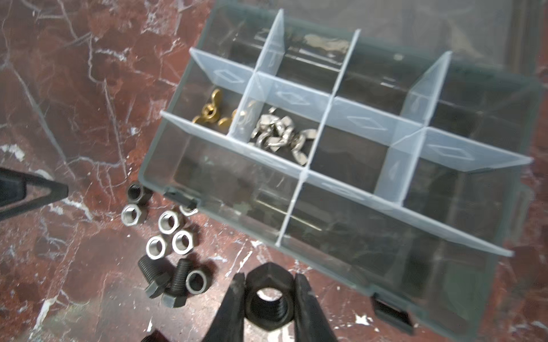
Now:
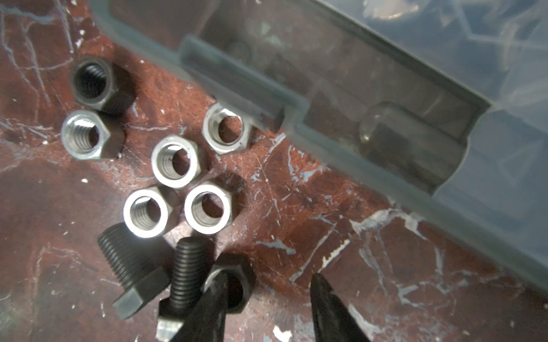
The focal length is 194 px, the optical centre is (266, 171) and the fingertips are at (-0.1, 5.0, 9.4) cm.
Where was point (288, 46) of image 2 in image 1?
[215, 164]
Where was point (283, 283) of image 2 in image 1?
[222, 278]
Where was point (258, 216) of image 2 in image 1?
[208, 244]
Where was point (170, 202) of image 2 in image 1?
[166, 241]
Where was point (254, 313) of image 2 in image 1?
[209, 297]
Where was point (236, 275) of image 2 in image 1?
[200, 275]
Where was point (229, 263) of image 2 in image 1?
[196, 269]
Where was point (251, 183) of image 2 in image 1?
[204, 228]
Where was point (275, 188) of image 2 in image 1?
[215, 229]
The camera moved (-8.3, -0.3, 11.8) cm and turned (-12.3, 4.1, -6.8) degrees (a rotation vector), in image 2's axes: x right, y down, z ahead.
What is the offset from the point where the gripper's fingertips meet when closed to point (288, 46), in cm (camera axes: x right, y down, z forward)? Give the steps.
Match in image 1: (215, 164)
Lens distortion: small
Corrected for the turn = (215, 164) rotated by (12.3, -4.1, 6.8) degrees = (202, 113)
Shift in x = 202 - 288 = -86 px
Pixels from centre = 202 - 266 = -64 px
Depth = (focal length * move right - pixels from centre * move ahead) / shift = (194 * (-8.3) - (-64) * 11.8) / (-86) = (-1610.2 - (-755.2)) / (-86) = -855 / (-86) = 9.9 cm
Right of the camera: about 1.1 cm
Down from the camera: about -6.1 cm
From the fingertips = (right, down, depth) - fingertips = (1.1, -6.1, 9.9) - (-0.1, 5.0, 9.4) = (1.2, -11.1, 0.5) cm
Between the fingers? no
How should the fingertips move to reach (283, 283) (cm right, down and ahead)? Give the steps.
Match in image 1: (222, 278)
Lens distortion: small
Corrected for the turn = (222, 278) rotated by (12.3, -4.1, 6.8) degrees = (202, 224)
Shift in x = 202 - 283 = -81 px
Pixels from centre = 202 - 266 = -64 px
Depth = (focal length * move right - pixels from centre * move ahead) / shift = (194 * (-8.3) - (-64) * 11.8) / (-81) = (-1610.2 - (-755.2)) / (-81) = -855 / (-81) = 10.6 cm
Right of the camera: about 0.9 cm
Down from the camera: about 5.7 cm
From the fingertips = (right, down, depth) - fingertips = (0.9, 5.7, 10.6) - (-0.1, 5.0, 9.4) = (1.0, 0.7, 1.2) cm
Between the fingers? maybe
